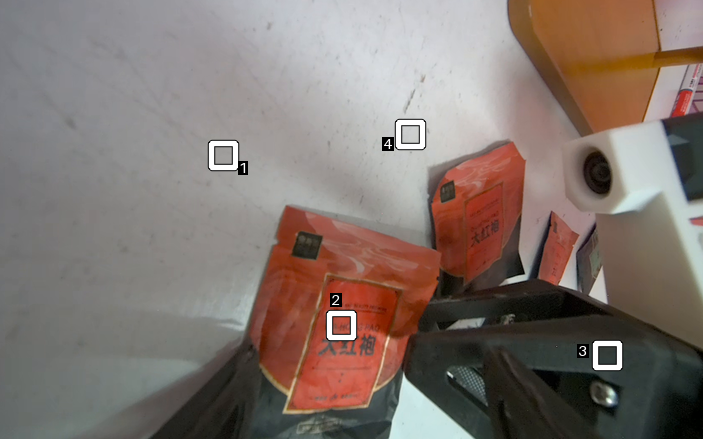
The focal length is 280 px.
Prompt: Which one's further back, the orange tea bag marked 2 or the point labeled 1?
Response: The orange tea bag marked 2.

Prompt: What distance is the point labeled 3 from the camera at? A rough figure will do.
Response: 0.09 metres.

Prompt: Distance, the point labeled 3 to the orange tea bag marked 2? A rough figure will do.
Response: 0.09 metres.

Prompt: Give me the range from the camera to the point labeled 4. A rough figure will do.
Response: 0.12 metres.

